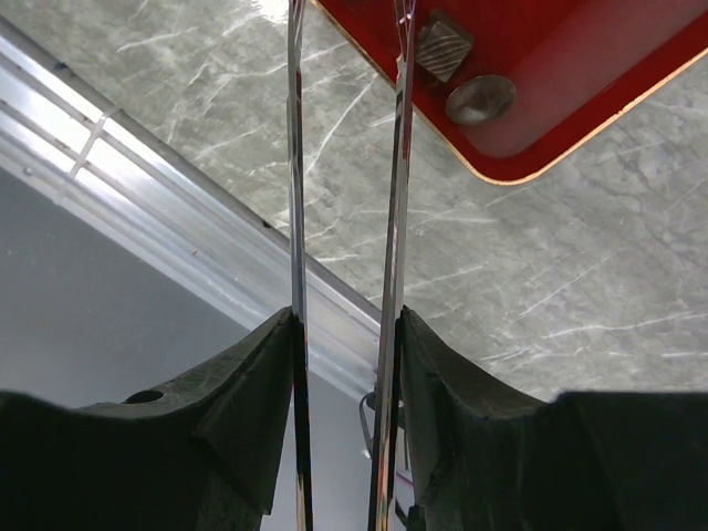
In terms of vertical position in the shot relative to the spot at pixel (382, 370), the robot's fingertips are further up.
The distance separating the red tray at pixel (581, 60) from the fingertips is 19.8 cm.
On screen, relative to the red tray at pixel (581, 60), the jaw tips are lower.
